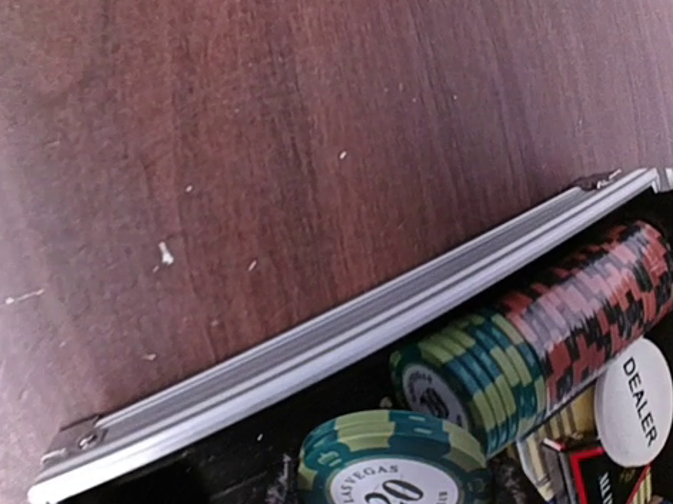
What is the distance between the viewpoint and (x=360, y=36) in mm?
135

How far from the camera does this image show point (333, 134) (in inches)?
5.30

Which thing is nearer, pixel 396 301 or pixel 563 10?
pixel 396 301

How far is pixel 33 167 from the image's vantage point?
0.352 feet

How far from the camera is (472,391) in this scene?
0.11m

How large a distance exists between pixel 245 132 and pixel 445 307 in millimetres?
69

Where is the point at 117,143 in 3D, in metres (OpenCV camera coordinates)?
(-0.057, -0.027, 0.115)

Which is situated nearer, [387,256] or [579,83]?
[387,256]

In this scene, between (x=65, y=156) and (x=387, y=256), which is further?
(x=387, y=256)

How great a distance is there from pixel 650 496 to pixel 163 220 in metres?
0.23

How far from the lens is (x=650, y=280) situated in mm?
126

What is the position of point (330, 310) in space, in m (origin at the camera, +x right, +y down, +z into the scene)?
(-0.002, 0.017, 0.138)

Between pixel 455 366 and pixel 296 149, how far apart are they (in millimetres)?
71

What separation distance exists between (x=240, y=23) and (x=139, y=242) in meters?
0.07

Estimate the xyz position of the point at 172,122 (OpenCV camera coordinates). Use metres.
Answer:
(-0.044, -0.033, 0.119)

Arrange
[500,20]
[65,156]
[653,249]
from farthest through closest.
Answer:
[500,20], [653,249], [65,156]

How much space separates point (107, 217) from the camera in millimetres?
115

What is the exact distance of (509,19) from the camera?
15.4cm

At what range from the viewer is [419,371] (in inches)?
4.81

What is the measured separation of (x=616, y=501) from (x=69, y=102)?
0.22 m

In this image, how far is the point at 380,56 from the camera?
138mm

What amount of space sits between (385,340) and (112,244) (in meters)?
0.07

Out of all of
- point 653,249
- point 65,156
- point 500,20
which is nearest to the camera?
point 65,156
